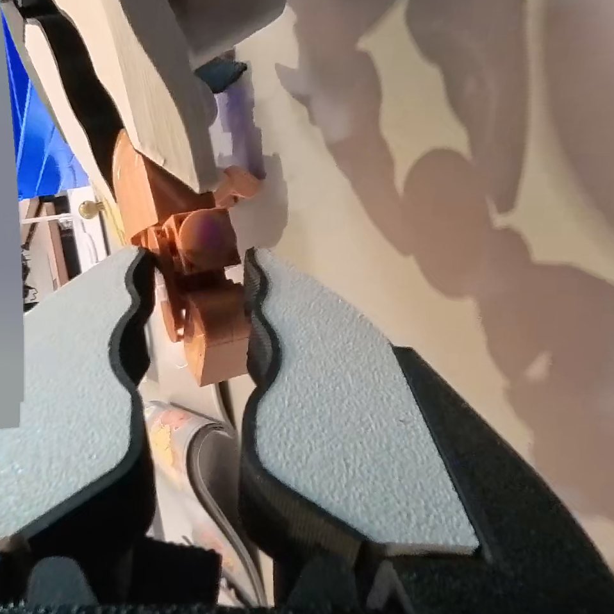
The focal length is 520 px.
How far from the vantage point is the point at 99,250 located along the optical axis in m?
0.603

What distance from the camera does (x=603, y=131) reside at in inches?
6.03

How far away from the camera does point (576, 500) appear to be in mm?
178

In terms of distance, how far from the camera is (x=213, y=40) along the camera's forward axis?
5.22 inches

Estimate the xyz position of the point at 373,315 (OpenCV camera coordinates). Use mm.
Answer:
(25, 3, 234)

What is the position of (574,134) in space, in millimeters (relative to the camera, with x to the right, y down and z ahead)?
(69, -47, 159)

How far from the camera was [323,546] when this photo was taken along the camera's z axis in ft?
0.221

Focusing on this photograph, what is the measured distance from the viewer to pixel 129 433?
0.072m

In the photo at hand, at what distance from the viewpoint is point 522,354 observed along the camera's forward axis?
0.182m

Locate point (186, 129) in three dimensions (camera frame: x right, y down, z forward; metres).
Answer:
(-0.031, -0.044, 0.124)

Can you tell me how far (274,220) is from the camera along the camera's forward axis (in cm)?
28.2

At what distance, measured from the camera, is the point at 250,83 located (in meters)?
0.279
